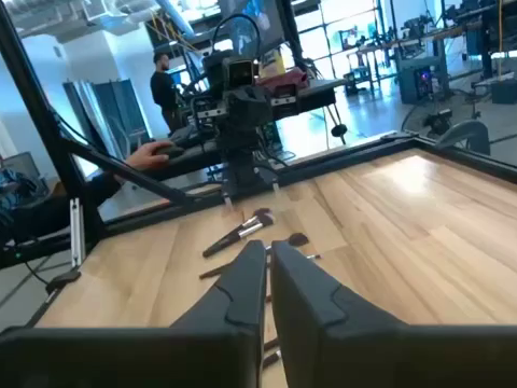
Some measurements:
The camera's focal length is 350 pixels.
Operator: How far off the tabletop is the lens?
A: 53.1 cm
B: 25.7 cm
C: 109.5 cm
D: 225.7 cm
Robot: B
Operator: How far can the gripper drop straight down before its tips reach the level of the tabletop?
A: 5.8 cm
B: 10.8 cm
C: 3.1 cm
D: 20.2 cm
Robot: D
